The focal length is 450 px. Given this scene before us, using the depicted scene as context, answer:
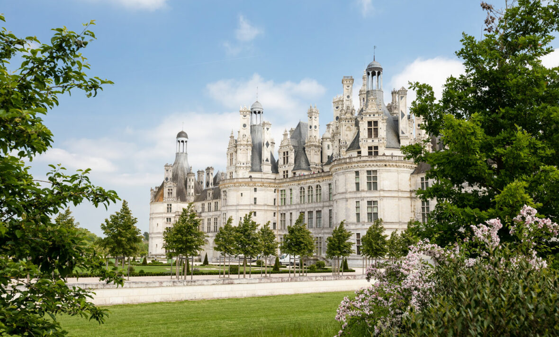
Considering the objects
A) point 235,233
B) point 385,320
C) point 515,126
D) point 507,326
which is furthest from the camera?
point 235,233

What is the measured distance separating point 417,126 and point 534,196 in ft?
156

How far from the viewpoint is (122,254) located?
123 ft

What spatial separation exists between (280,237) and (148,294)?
4497 centimetres

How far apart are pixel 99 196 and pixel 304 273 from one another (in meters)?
39.7

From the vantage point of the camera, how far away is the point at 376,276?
38.2 feet

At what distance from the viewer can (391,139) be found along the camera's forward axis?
178 ft

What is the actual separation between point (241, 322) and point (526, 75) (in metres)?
13.2

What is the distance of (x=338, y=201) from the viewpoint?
55.5 meters

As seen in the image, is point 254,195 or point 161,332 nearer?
point 161,332

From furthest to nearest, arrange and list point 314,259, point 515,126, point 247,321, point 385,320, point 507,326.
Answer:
point 314,259 → point 247,321 → point 515,126 → point 385,320 → point 507,326

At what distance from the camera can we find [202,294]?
82.9 feet

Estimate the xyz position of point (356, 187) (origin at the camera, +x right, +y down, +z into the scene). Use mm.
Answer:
(9141, 2264, 53469)

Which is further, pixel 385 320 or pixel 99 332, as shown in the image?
pixel 99 332

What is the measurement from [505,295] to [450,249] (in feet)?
14.3

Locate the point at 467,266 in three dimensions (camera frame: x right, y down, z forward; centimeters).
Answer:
(359, 188, 865)

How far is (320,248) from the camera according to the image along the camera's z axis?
60.8 metres

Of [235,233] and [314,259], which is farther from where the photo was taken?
[314,259]

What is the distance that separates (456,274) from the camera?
26.3 feet

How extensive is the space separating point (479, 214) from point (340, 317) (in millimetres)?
5195

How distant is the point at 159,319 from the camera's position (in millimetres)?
18016

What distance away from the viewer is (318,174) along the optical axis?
206 ft

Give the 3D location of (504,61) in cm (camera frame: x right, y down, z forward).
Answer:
(769, -363, 1546)
